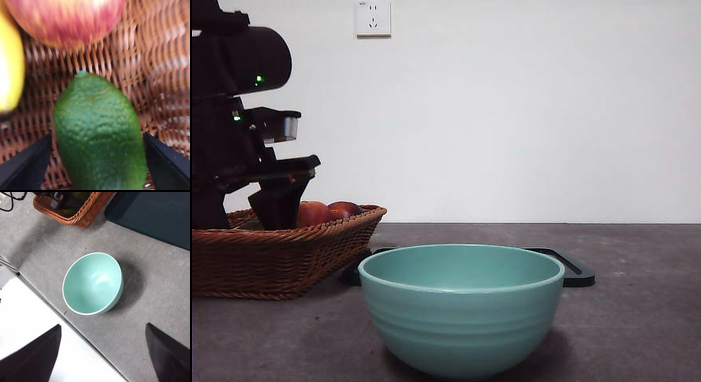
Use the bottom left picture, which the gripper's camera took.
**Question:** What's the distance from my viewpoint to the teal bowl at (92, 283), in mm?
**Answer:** Estimated at 379 mm.

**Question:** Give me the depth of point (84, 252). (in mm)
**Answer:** 430 mm.

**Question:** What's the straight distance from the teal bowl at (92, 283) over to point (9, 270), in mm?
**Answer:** About 290 mm apart.

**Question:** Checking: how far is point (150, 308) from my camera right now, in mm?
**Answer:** It's 313 mm away.

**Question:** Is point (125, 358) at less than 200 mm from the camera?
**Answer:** No

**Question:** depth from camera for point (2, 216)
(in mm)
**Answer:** It's 666 mm away.

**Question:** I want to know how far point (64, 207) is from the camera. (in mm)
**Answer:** Roughly 433 mm.

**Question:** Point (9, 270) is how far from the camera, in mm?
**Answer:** Roughly 533 mm from the viewpoint.

